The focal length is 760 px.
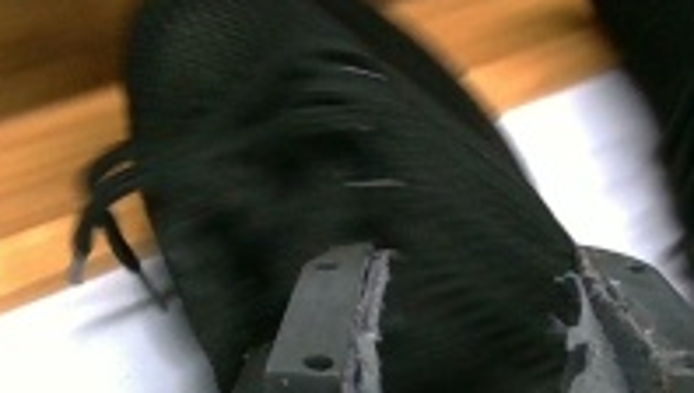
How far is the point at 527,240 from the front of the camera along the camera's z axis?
0.466ft

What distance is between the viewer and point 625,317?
3.40 inches

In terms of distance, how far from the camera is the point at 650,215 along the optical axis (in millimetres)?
276

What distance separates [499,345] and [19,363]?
6.07 inches

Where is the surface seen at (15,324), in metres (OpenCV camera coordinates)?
(-0.099, 0.039, 0.233)

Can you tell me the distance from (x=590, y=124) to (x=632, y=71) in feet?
0.146

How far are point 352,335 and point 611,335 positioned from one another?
33mm

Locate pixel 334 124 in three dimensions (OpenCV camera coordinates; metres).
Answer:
(-0.002, -0.015, 0.170)

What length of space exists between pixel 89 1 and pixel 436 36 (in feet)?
0.485

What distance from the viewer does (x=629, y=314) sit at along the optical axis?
86 millimetres

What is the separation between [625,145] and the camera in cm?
30.2

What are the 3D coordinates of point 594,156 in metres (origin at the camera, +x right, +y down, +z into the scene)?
(0.098, -0.016, 0.297)

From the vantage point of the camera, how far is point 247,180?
17.8cm

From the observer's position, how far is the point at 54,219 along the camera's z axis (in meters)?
0.256

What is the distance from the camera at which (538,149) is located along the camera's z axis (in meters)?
0.298

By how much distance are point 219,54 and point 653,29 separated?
0.169 meters

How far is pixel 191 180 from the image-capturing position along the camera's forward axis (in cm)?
18.7
